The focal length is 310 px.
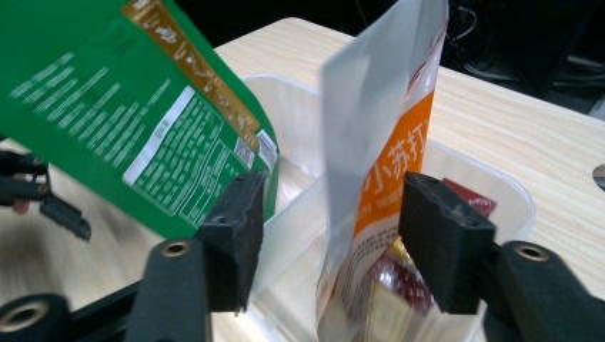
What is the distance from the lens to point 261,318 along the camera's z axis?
220mm

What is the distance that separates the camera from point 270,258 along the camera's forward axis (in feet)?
0.73

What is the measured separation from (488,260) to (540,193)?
267 mm

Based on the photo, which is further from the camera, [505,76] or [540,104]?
[505,76]

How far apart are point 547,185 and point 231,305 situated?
0.32 meters

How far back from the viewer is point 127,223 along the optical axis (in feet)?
0.96

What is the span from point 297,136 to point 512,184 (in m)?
0.18

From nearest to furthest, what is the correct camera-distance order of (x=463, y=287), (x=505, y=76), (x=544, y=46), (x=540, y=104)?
1. (x=463, y=287)
2. (x=540, y=104)
3. (x=544, y=46)
4. (x=505, y=76)

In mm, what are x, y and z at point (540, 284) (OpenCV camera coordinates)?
(42, 20, 55)

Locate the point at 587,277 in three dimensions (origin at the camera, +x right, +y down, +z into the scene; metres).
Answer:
(0.205, 0.077, 0.222)

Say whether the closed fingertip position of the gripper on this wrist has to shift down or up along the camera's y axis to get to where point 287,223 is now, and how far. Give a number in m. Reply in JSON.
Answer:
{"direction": "down", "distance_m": 0.030}

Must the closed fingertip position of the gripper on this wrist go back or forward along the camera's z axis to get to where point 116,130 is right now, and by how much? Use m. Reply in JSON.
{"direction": "forward", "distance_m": 0.041}

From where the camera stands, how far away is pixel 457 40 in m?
1.40

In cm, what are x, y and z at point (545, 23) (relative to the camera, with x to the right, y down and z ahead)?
(94.9, -57.5, 119.9)

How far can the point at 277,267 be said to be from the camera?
23.6 cm

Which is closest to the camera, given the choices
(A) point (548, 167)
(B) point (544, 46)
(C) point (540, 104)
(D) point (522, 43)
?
(A) point (548, 167)

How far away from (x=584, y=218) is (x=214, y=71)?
316mm

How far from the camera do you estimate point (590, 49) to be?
160.2 centimetres

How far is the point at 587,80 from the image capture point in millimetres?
1521

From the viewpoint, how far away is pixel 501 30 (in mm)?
1449

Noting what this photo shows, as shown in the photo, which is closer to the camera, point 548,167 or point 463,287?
point 463,287

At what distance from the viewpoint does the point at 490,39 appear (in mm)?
1466

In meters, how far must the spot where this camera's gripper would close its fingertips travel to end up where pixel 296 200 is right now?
0.10

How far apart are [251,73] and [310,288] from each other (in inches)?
13.44

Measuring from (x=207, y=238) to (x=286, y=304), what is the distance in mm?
178

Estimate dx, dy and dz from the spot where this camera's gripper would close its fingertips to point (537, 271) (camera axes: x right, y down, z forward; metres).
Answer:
(0.035, 0.012, -0.054)

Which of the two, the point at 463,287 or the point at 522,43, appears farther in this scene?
the point at 522,43
